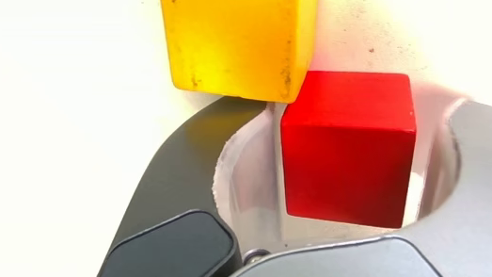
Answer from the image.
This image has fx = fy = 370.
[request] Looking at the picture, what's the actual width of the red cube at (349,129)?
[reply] approximately 3.9 cm
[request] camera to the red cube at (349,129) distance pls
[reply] approximately 10.6 cm
